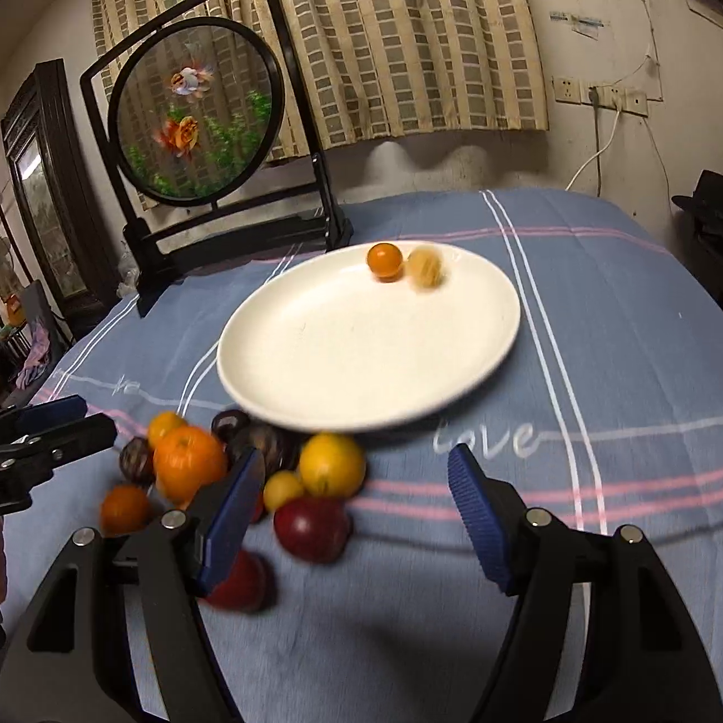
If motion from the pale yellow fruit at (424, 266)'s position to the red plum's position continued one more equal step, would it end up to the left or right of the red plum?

Left.

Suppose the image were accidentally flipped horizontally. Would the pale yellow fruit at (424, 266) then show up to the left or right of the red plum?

Left.

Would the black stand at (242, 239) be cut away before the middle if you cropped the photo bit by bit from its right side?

No.

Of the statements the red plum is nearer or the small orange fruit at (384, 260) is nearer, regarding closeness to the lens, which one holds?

The red plum is nearer.

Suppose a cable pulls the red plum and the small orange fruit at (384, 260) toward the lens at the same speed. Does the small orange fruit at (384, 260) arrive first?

No.

